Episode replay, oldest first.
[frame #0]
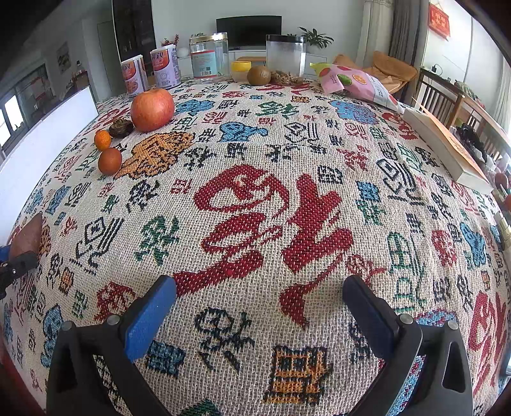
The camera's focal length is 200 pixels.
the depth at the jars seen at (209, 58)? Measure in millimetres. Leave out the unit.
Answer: 313
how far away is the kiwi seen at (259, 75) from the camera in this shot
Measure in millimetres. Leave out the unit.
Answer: 314
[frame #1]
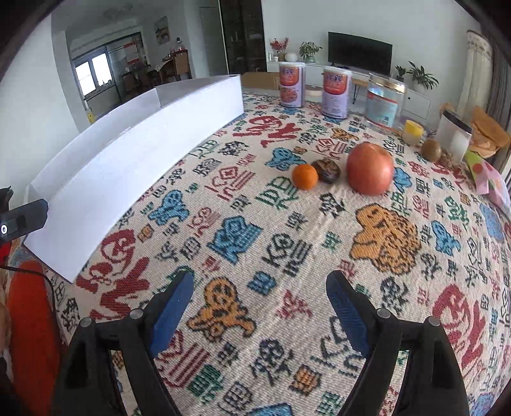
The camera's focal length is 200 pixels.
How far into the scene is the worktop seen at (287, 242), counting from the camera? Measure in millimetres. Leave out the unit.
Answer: 192
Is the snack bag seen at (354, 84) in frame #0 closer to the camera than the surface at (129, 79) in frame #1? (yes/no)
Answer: yes
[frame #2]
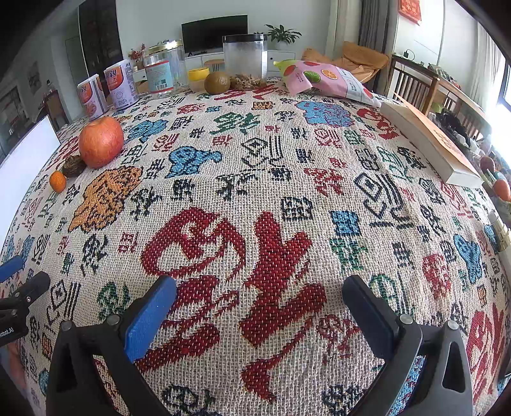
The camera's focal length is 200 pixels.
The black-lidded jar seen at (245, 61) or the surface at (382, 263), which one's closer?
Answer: surface at (382, 263)
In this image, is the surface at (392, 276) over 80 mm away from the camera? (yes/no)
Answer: yes
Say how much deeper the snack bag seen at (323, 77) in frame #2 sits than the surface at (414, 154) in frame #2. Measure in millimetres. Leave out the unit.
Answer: 66
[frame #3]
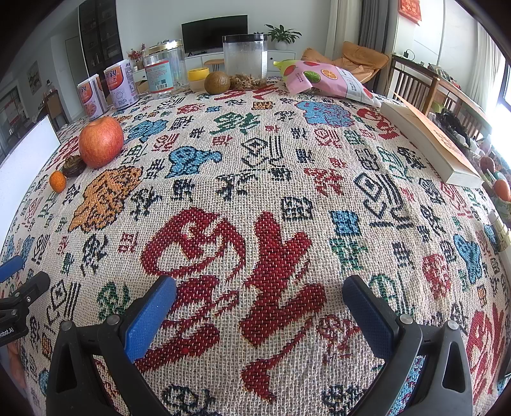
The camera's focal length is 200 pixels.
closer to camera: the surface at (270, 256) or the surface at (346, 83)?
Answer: surface at (270, 256)
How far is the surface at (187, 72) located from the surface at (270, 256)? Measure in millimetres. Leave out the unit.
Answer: 400
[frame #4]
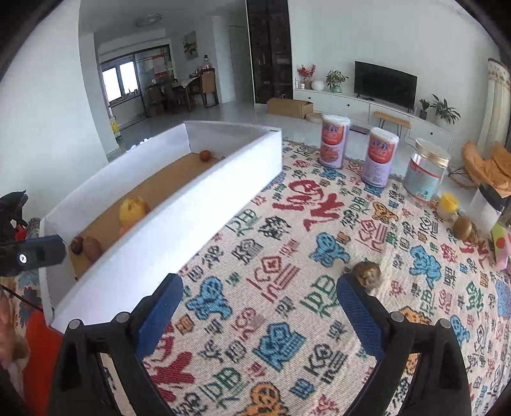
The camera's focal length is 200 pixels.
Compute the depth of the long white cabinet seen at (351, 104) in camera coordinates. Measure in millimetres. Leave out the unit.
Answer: 2083
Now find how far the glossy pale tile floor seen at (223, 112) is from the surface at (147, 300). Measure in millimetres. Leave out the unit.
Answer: 3659
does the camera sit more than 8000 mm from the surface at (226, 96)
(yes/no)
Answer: no
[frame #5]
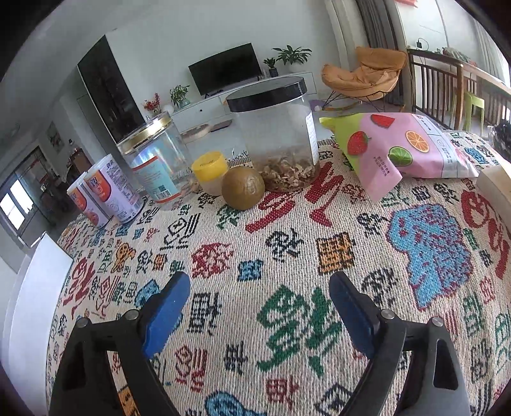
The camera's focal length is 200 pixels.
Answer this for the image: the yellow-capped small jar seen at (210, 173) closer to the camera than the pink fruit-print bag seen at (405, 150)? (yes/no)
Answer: no
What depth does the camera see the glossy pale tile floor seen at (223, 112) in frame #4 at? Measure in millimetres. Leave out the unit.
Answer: 3108
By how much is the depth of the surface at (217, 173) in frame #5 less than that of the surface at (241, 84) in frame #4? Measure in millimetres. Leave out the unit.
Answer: 3267
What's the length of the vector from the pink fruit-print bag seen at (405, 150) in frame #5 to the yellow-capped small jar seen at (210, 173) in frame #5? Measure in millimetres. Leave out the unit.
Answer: 225
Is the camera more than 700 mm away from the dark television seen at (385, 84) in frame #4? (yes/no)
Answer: yes
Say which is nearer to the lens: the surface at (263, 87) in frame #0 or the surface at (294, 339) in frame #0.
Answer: surface at (294, 339) in frame #0
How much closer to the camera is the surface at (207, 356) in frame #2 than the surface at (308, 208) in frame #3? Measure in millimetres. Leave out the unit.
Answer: 59
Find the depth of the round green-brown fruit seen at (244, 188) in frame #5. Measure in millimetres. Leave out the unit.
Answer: 201
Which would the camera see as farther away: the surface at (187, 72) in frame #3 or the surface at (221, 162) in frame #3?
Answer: surface at (187, 72) in frame #3
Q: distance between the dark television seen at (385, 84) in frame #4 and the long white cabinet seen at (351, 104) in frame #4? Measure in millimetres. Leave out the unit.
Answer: 605
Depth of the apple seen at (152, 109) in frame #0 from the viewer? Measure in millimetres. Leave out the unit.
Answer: 201
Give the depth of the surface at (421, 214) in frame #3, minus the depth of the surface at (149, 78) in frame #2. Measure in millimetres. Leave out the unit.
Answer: -149
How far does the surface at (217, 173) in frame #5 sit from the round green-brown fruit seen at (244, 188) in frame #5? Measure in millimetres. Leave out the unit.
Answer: 60
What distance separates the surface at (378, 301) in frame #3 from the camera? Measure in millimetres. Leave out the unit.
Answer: 73
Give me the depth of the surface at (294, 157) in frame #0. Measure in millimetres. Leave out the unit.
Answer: 173
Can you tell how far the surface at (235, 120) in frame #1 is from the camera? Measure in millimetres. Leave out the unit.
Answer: 393
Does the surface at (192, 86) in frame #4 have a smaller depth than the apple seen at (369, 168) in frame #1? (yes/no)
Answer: no
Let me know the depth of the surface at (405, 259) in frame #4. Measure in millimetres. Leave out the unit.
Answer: 238
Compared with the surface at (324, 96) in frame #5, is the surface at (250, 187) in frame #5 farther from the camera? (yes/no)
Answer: no
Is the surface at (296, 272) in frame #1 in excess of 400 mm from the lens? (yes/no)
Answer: no
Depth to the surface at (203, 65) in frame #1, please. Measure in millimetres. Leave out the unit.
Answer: 3173
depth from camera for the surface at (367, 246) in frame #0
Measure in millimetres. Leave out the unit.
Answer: 124
